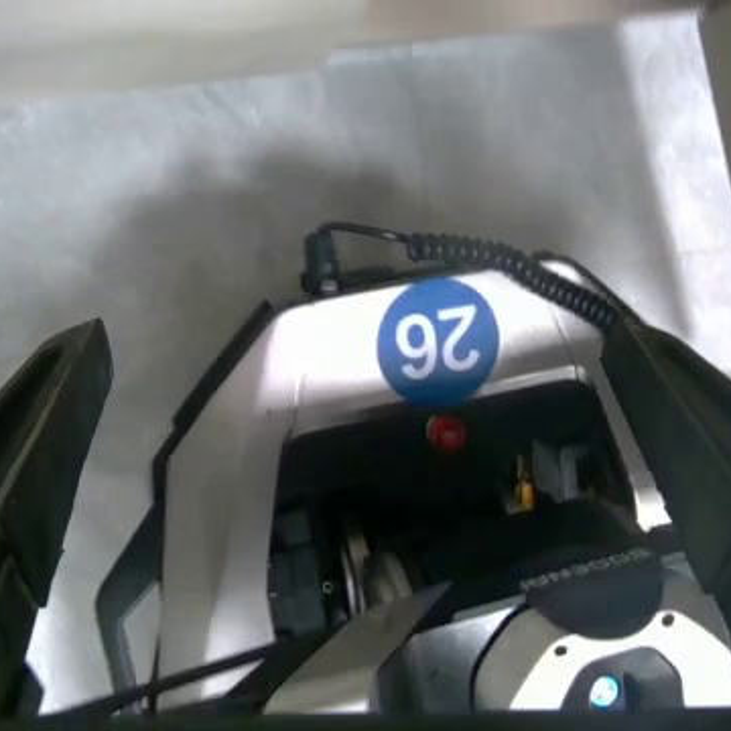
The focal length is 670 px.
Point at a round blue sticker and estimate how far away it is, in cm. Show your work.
Position in the image: (439, 331)
Opposite edges: (438, 279), (438, 405)
Span in pixels = 405 - 279 = 126 px
True span ~ 9.6 cm
Depth = focal length * true span / span in pixels = 670 * 9.6 / 126 = 51.0 cm
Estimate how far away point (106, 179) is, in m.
0.632
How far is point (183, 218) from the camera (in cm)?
65.4
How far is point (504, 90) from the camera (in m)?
0.678
